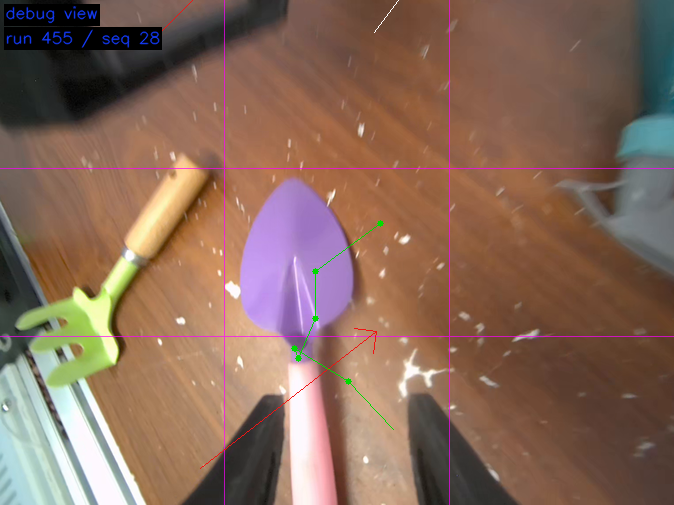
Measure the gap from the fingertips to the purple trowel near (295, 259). Estimated at 12.6 centimetres.
